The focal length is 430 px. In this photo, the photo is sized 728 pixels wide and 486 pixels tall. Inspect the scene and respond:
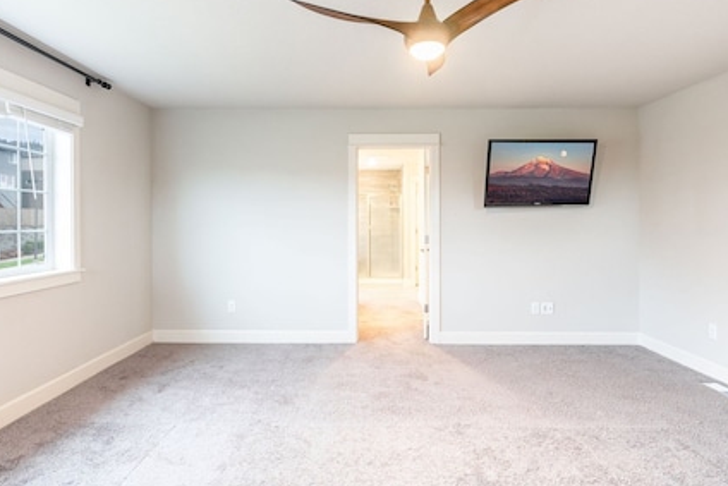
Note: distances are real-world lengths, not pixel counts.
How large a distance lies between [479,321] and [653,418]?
5.94 ft

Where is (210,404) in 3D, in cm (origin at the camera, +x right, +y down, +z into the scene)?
(-104, 109, 294)

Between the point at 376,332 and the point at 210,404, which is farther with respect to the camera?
the point at 376,332

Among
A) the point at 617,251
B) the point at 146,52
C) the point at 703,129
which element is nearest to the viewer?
the point at 146,52

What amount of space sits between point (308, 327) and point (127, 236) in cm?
192

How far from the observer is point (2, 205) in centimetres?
273

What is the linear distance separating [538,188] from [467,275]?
1108 millimetres

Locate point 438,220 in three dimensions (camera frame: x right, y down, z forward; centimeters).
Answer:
(76, -23, 440)

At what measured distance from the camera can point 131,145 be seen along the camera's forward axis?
3.99m

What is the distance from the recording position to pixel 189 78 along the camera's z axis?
11.2ft

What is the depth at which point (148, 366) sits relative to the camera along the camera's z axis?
368 centimetres

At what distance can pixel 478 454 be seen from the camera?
2.33 meters

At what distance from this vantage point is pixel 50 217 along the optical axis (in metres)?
3.17

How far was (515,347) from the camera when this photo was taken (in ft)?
14.1

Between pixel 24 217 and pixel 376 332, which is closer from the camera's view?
pixel 24 217

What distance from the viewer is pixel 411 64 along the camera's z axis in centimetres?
310

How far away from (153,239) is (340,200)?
77.2 inches

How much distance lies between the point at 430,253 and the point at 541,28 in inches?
92.5

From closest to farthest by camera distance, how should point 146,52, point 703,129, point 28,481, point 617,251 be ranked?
point 28,481 → point 146,52 → point 703,129 → point 617,251

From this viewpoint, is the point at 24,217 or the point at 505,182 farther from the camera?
the point at 505,182

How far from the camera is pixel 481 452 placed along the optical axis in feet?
7.72

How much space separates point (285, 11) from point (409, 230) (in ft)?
20.3

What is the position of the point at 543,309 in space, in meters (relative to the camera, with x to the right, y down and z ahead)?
(1.83, 0.67, 4.42)
